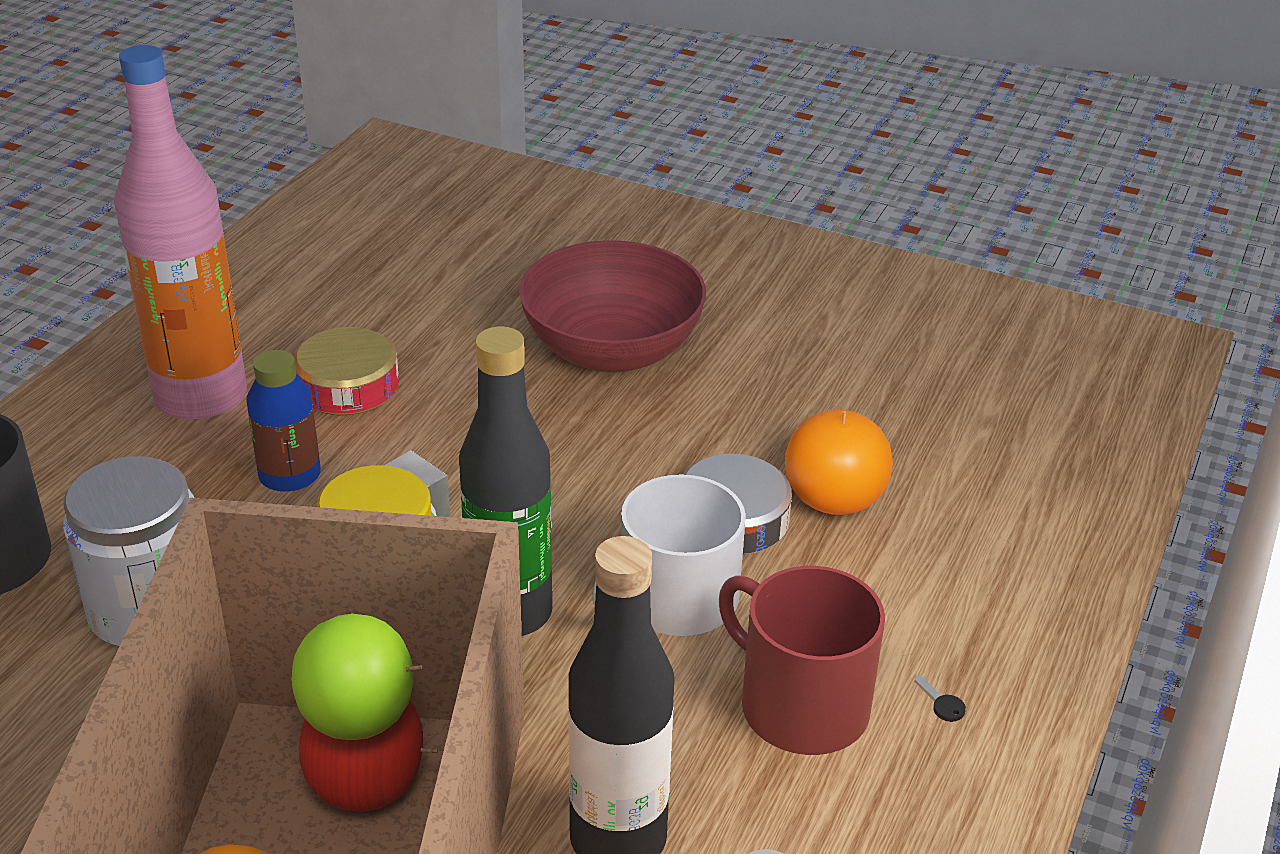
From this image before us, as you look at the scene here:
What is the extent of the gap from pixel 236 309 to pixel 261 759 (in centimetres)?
53.1

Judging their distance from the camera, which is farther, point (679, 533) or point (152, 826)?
point (679, 533)

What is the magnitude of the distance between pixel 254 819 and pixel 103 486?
25.0 cm

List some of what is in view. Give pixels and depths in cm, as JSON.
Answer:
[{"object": "mug", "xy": [686, 529], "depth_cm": 119.9}]

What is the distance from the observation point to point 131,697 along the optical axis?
2.914 feet

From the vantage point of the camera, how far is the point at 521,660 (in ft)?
3.446

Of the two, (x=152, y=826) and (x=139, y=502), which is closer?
(x=152, y=826)

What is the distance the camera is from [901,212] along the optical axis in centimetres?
305.5

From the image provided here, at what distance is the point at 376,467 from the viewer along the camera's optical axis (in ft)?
3.526

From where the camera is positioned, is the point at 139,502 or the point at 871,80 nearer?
the point at 139,502

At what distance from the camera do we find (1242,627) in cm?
78.4

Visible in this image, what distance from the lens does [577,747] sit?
93.9 centimetres

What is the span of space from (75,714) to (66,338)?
1.726m

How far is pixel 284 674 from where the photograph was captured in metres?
1.068

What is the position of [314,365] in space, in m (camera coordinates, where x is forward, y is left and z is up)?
(1.337, 0.264, 0.050)

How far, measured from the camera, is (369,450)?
1.307 m

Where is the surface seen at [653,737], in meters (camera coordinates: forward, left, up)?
(0.925, -0.008, -0.175)

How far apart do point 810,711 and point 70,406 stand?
2.223ft
